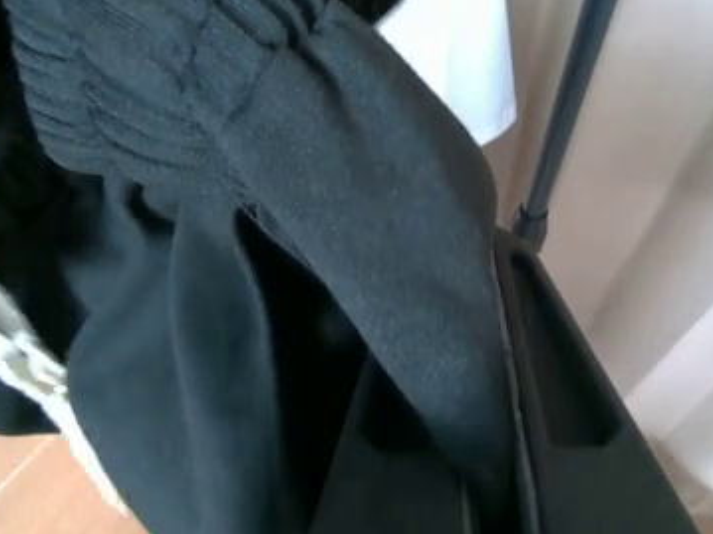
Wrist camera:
Input: Who's farther from the camera here, pixel column 670, row 145 or pixel column 638, row 350?
a) pixel column 670, row 145 b) pixel column 638, row 350
Output: b
Input: How far from the camera would you say pixel column 706, row 245 is?
a) 0.72m b) 0.46m c) 1.13m
Output: a
Input: Quick one: depth of pixel column 80, row 527?
a) 0.77m b) 1.18m c) 0.50m
Output: b
